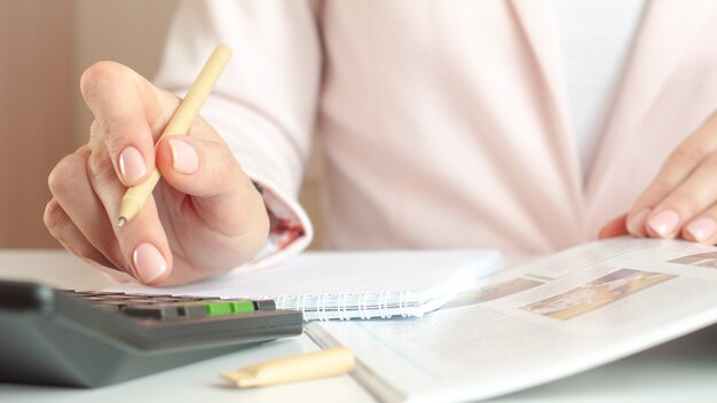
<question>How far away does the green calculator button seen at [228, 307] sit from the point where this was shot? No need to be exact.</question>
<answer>585mm, roughly.</answer>
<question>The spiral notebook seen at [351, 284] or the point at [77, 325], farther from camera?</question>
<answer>The spiral notebook seen at [351, 284], I'd say.</answer>
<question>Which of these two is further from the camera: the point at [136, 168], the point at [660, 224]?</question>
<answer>the point at [660, 224]</answer>
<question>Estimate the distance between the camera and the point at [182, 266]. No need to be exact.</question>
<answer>775mm, roughly.</answer>
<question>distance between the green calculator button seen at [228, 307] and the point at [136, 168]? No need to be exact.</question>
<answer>98mm or so.</answer>
